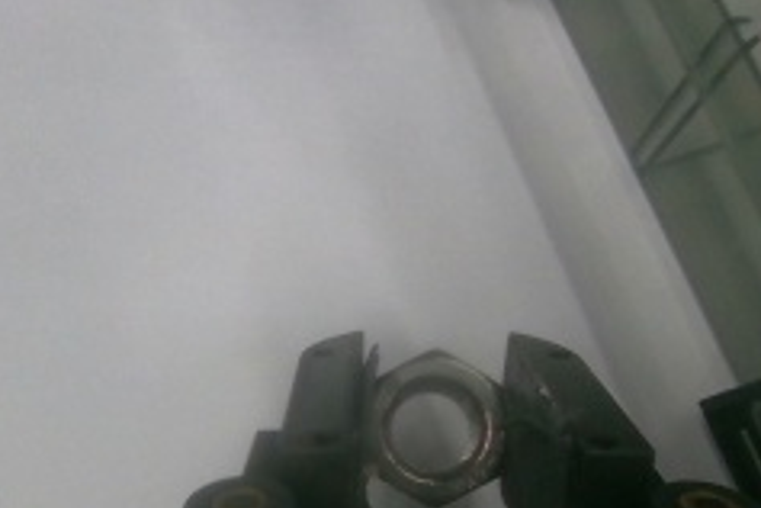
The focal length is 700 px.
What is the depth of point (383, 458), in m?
0.091
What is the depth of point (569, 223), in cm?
13.6
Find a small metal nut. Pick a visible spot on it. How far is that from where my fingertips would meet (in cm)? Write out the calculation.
Where the fingertips would meet: pixel (420, 396), depth ≈ 11.2 cm
Small metal nut: pixel (435, 374), depth ≈ 9.5 cm
Forward = object depth − fingertip depth = 9.5 − 11.2 = -1.7 cm
Right of the fingertips ≈ 0.1 cm
Down from the fingertips ≈ -0.4 cm
Total distance = √(forward² + right² + down²) = √((-1.7)² + 0.1² + (-0.4)²) = 1.7 cm
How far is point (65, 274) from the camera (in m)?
0.137
